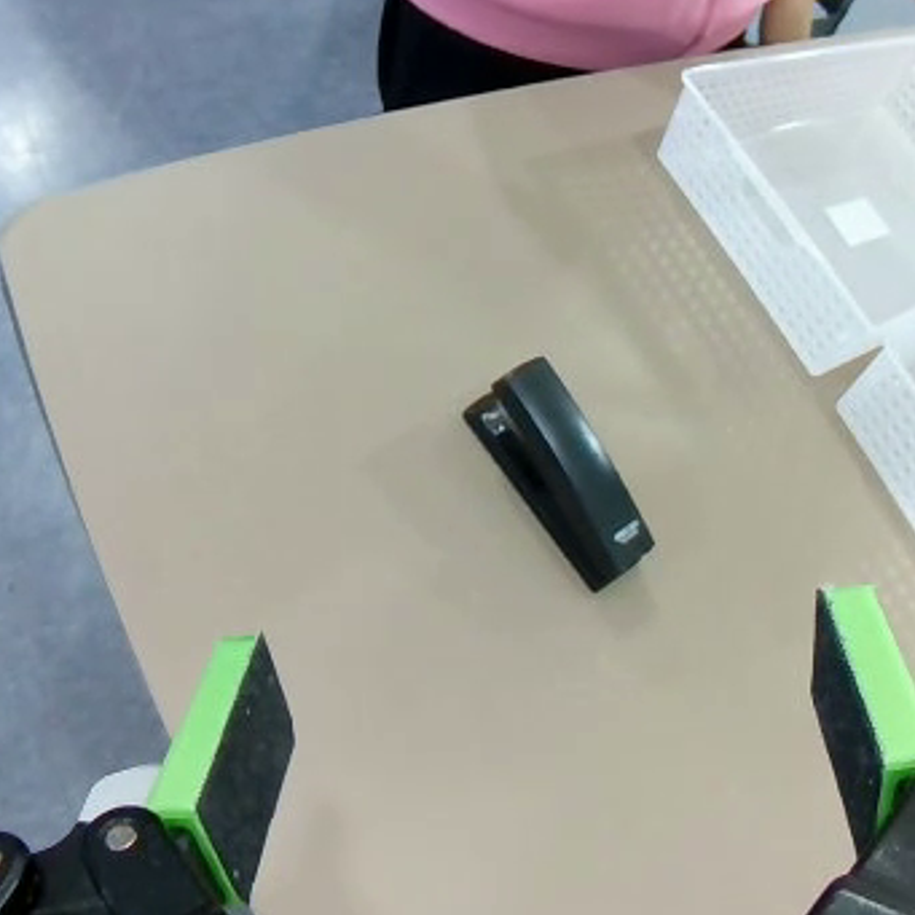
longest dimension the stapler @ (559,476) 11.4 cm.
Find the distance between the stapler @ (559,476) and the camera. 46.7 cm.
